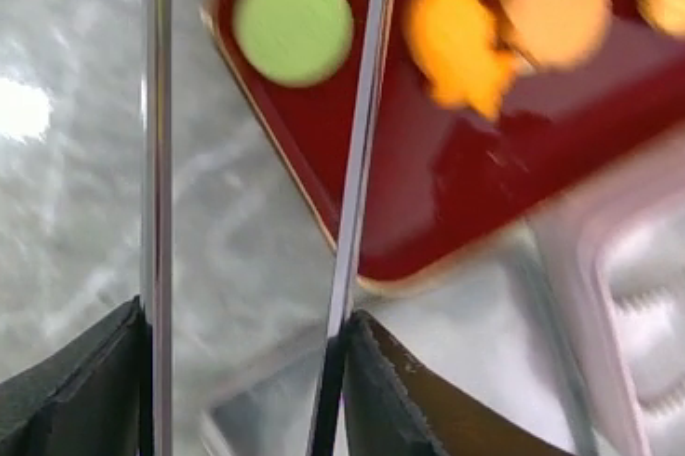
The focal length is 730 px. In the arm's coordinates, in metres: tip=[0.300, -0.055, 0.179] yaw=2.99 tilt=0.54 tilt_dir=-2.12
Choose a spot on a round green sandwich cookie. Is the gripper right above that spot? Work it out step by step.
Round green sandwich cookie: pixel (291, 15)
Going straight down, the gripper lands at: (174, 126)
Gap right in the picture ≈ 0.046 m
Gap up in the picture ≈ 0.044 m
Picture right, in the arm's axes = (cos(yaw), sin(yaw)) = (cos(2.99), sin(2.99)) = (-0.989, 0.151)
Picture up, in the arm's axes = (-sin(yaw), cos(yaw)) = (-0.151, -0.989)
Move = gap right × picture right + gap up × picture up = 0.046 × (-0.989, 0.151) + 0.044 × (-0.151, -0.989) = (-0.052, -0.037) m
Goal = tip + move = (0.300, -0.055) + (-0.052, -0.037) = (0.248, -0.092) m
Length of the move = √((-0.052)² + (-0.037)²) = 0.064 m
Lined up (within 0.02 m)? 0.064 ≥ 0.02, so no
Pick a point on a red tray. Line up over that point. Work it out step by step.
Red tray: pixel (453, 177)
Going straight down, the gripper lands at: (174, 126)
Gap right in the picture ≈ 0.125 m
Gap up in the picture ≈ -0.028 m
Picture right, in the arm's axes = (cos(yaw), sin(yaw)) = (cos(2.99), sin(2.99)) = (-0.989, 0.151)
Picture up, in the arm's axes = (-sin(yaw), cos(yaw)) = (-0.151, -0.989)
Move = gap right × picture right + gap up × picture up = 0.125 × (-0.989, 0.151) + (-0.028) × (-0.151, -0.989) = (-0.119, 0.047) m
Goal = tip + move = (0.300, -0.055) + (-0.119, 0.047) = (0.181, -0.008) m
Length of the move = √((-0.119)² + 0.047²) = 0.128 m
Already lined up (within 0.02 m)? 0.128 ≥ 0.02, so no
